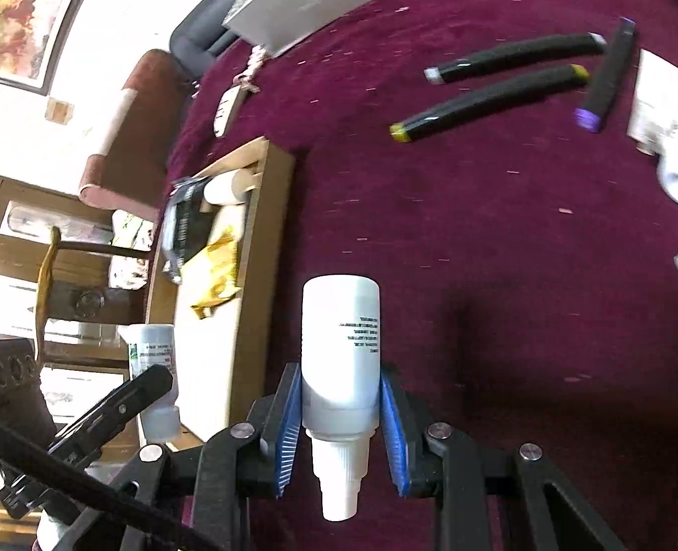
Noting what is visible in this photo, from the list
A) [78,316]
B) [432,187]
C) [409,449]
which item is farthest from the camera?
[78,316]

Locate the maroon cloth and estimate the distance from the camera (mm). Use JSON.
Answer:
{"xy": [503, 268], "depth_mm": 145}

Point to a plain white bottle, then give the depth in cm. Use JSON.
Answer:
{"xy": [341, 328], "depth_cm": 10.5}

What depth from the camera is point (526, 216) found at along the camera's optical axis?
0.141 meters

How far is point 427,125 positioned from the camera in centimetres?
17.6

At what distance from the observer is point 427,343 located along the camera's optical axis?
0.164 metres

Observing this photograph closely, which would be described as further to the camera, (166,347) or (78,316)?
(78,316)

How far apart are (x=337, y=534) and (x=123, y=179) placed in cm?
147.8

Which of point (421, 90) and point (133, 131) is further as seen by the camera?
point (133, 131)

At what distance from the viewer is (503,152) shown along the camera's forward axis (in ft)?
0.504

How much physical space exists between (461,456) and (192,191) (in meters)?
0.332

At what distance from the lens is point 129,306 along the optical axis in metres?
0.817

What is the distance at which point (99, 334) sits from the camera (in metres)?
2.331

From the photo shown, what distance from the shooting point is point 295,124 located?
279 millimetres

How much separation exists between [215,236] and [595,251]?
33.5cm

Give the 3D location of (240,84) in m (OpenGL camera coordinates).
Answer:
(-0.138, 0.270, -0.352)

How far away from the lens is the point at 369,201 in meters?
0.206

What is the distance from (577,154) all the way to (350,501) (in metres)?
0.210

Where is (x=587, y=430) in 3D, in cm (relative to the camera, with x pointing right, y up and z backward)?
(12.3, -7.4, -9.8)

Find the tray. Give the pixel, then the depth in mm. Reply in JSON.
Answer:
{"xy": [267, 208], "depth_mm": 238}
